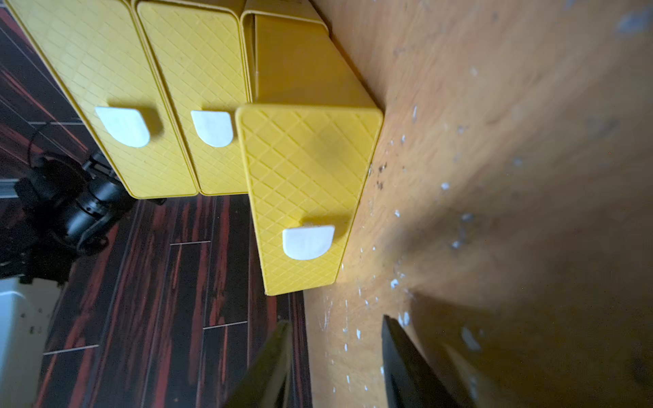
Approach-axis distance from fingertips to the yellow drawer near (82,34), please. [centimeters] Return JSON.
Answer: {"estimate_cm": 14.0}
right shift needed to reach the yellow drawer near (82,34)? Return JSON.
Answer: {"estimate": false}
